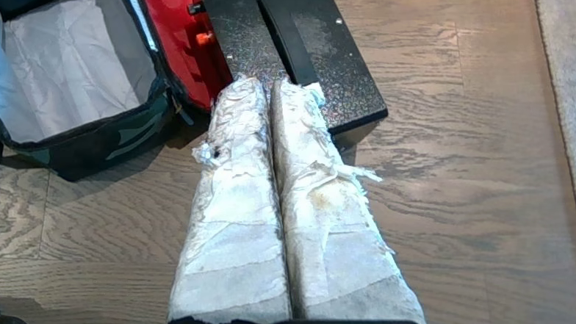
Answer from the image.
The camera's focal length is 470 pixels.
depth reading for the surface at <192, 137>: 70 centimetres
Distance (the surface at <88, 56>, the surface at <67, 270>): 32 centimetres
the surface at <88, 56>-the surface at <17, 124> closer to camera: the surface at <17, 124>
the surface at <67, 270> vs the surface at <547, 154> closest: the surface at <67, 270>
